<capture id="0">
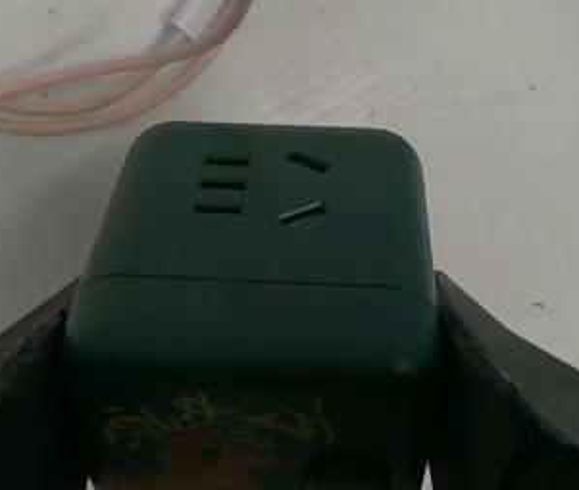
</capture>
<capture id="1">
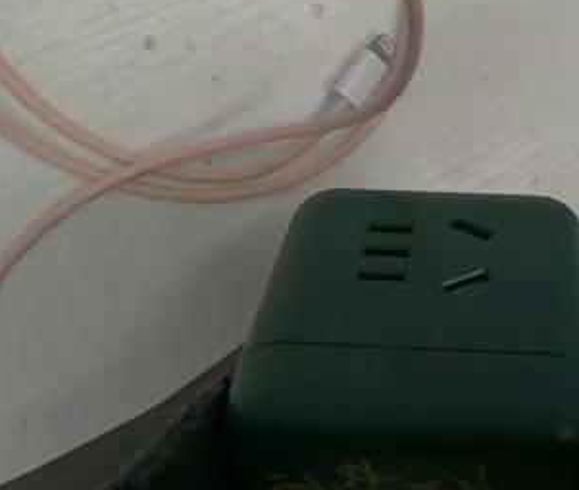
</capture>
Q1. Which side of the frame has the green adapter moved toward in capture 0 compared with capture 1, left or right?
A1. left

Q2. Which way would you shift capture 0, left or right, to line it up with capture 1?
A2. right

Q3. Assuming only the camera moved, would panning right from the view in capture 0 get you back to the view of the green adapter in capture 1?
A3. no

